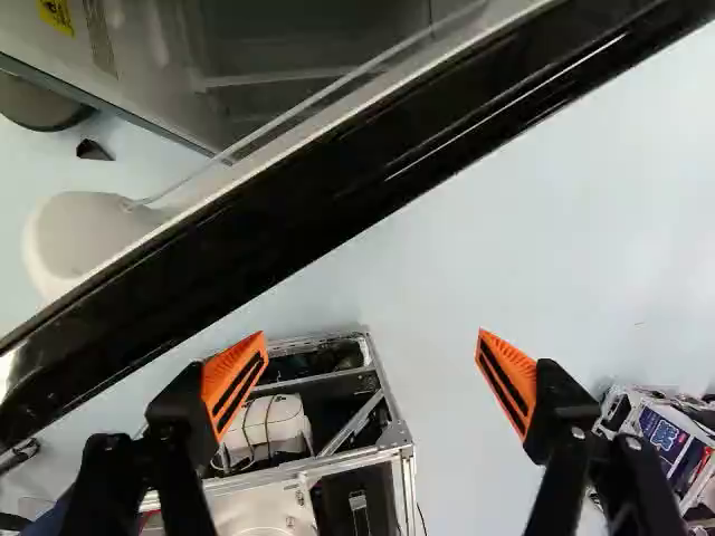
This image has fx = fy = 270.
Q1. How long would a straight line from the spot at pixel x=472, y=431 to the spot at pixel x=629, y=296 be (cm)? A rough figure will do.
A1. Approximately 90 cm

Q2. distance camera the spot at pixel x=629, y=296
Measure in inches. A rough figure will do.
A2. Approximately 45 in

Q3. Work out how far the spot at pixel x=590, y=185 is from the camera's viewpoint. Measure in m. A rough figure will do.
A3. Approximately 0.99 m

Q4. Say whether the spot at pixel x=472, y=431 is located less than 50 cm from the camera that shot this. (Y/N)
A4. N

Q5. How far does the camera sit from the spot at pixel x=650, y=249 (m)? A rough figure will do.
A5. Approximately 1.10 m

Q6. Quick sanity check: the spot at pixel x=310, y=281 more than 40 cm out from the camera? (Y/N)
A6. Y

